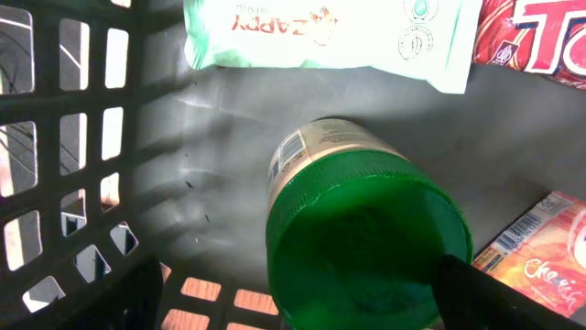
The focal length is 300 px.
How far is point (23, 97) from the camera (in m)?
0.095
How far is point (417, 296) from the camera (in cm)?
9.3
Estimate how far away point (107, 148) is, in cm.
14.3
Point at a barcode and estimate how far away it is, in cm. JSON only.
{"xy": [511, 238], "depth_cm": 17.0}
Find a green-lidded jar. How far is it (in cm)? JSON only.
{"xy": [364, 223], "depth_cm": 8.6}
